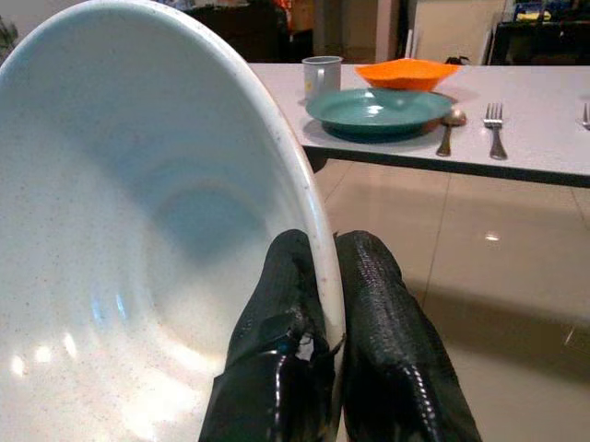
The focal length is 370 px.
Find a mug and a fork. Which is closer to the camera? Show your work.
Mug: pixel (320, 69), depth ≈ 74.1 cm
Fork: pixel (492, 122), depth ≈ 58.3 cm
Comparison: 58.3 < 74.1
Answer: fork
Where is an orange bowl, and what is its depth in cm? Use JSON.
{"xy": [422, 69], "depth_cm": 76.1}
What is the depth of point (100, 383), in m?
0.139
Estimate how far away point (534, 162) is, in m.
0.468
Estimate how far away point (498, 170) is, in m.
0.477
